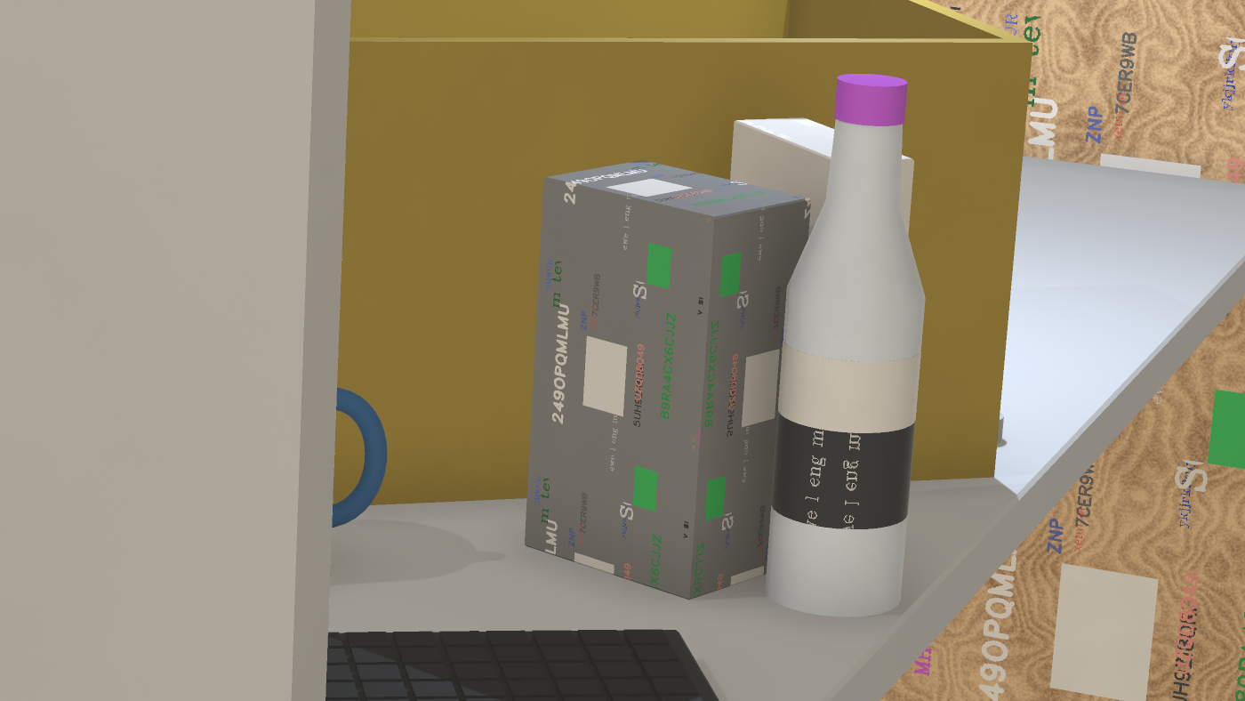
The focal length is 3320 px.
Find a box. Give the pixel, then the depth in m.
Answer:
(659, 373), 1.440 m

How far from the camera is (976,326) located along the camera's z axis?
5.365 feet

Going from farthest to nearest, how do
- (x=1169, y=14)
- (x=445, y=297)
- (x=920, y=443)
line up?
(x=1169, y=14)
(x=920, y=443)
(x=445, y=297)

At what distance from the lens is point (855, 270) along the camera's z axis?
1407mm

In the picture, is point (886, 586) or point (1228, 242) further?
point (1228, 242)

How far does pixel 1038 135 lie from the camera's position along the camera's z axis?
247.6 centimetres

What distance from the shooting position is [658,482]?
1451mm

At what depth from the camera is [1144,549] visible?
2.52 m

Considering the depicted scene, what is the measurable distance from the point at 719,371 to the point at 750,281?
4.1cm

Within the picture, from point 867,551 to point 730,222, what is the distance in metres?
0.15

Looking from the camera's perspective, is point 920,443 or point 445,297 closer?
point 445,297

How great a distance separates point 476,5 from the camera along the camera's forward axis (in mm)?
1813

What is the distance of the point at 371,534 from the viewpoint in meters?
1.51

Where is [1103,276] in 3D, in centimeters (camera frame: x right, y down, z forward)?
(30.6, -4.7, 211.0)

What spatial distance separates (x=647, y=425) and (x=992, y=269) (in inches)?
10.19

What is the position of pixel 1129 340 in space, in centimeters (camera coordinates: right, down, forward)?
(29.9, -0.6, 195.1)

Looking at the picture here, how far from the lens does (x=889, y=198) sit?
1.41 meters

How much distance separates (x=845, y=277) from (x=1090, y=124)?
1.09m
